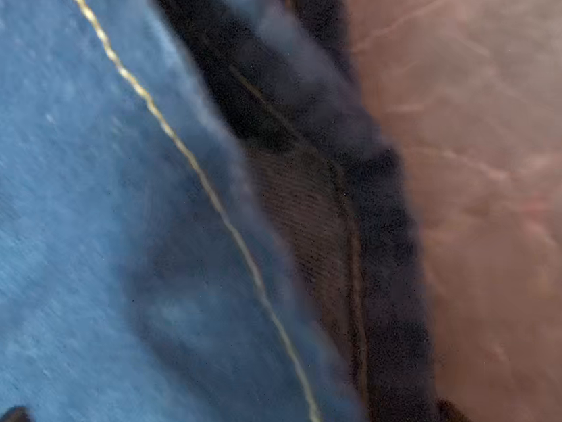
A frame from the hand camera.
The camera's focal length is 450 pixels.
> Depth estimate for the point at <368, 23>, please. (in centimetres)
10.1 cm
> What's the distance to the point at <375, 32> from the camera position, in centimetres?
10.1 cm
> How far from the camera would you say the point at <443, 329> is, in centimetres?
10.2 cm
> What's the distance from my viewpoint to the point at <494, 184>, in centimetres?
9.6 cm
> what is distance of the point at <398, 35> to the camera
(in centimetres)
9.9 cm
> Can you tell how far the point at <436, 166> is from the camera, in centimetres?
9.9 cm
> Measure the point at <398, 35> to the point at <555, 7>, straight line. (in centimetres)
2.7 cm
